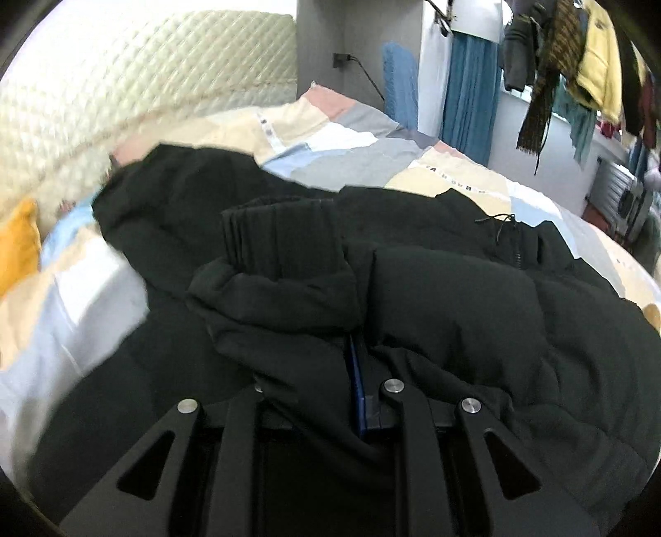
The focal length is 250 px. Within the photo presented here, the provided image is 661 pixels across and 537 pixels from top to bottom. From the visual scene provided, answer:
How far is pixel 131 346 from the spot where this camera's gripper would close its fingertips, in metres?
0.160

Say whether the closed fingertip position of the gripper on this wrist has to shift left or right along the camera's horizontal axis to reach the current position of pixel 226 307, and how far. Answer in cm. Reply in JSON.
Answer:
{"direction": "left", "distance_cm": 3.8}

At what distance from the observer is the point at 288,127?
0.571 meters

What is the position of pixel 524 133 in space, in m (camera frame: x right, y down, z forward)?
(0.954, -0.675, 0.818)

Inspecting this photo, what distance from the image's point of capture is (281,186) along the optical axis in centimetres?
25.1

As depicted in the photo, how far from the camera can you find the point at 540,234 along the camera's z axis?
0.821ft

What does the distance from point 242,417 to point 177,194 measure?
0.827 feet

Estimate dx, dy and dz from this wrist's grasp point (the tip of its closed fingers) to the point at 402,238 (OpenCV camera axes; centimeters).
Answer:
(7.2, -7.0, 11.4)

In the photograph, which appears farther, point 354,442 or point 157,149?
point 157,149

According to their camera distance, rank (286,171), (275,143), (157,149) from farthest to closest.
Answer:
1. (275,143)
2. (286,171)
3. (157,149)

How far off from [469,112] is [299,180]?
1.776m

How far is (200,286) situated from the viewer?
0.302 ft

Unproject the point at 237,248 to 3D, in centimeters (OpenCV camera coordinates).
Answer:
(-3.4, -0.9, 9.1)

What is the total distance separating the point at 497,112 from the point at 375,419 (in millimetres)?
2170

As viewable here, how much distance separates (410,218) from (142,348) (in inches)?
11.38

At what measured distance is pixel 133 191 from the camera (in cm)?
26.4

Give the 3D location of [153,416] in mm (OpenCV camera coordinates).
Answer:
(-111, 91, 114)

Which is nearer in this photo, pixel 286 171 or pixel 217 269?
pixel 217 269

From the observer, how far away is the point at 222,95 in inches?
25.95

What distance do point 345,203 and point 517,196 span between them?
1.578 feet

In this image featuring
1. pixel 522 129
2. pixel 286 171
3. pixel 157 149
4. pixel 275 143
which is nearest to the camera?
pixel 157 149

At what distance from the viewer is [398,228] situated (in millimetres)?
257

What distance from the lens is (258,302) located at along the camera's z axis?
3.45 inches

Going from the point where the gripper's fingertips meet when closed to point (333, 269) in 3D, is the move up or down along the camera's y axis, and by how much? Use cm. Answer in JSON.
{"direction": "up", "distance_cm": 3.7}

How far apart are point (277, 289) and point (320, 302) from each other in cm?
1.6

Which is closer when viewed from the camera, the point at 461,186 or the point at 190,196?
the point at 190,196

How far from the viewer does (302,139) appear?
0.595 metres
